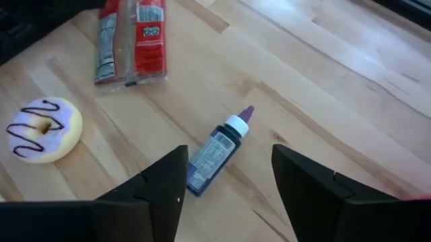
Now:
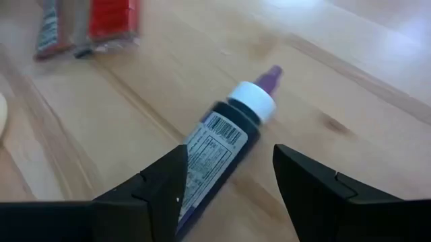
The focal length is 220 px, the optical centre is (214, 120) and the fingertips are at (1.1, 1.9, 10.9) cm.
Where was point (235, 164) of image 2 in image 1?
[228, 159]
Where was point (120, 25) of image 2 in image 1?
[156, 68]
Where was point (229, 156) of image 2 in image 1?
[226, 154]
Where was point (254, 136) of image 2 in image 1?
[238, 144]
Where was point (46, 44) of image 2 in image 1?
[106, 76]
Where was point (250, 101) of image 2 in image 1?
[236, 126]
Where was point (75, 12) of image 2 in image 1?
[125, 56]
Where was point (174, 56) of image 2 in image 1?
[190, 90]
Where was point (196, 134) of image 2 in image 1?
[211, 143]
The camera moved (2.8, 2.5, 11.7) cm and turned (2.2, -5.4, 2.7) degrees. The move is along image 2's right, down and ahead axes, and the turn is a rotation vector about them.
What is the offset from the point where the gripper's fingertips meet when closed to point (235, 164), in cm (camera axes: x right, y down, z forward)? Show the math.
Match in image 1: (228, 159)
Lens distortion: small, but the point shifts too little to triangulate reliably
Estimated depth ≈ 11.7 cm
Right of the camera = (x - centre x) × depth / focal length = (235 - 214) × 11.7 / 220 = 1.1 cm
Down from the camera = (y - centre y) × depth / focal length = (164 - 120) × 11.7 / 220 = 2.3 cm
Offset = (right, down, depth) - fingertips = (1.1, 2.3, 11.7) - (1.1, 1.9, 10.9) = (0.0, 0.4, 0.8) cm
Between the fingers? maybe
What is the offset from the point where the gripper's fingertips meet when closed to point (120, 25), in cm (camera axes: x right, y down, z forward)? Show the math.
Match in image 1: (156, 68)
Lens distortion: small
Corrected for the turn = (156, 68) rotated by (-2.2, 5.4, -2.7) degrees = (176, 80)
Shift in x = 176 - 120 = 56 px
Pixels from centre = 176 - 214 = -38 px
Depth = (focal length × move right - pixels from centre × move ahead) / shift = (220 × 2.8 - (-38) × 11.7) / 56 = (616 - (-444.6)) / 56 = 1060.6 / 56 = 18.9 cm
Right of the camera = (x - centre x) × depth / focal length = (120 - 214) × 18.9 / 220 = -8.1 cm
Down from the camera = (y - centre y) × depth / focal length = (25 - 120) × 18.9 / 220 = -8.2 cm
Offset = (right, down, depth) - fingertips = (-8.1, -8.2, 18.9) - (1.1, 1.9, 10.9) = (-9.2, -10.1, 8.0) cm
Between the fingers? no
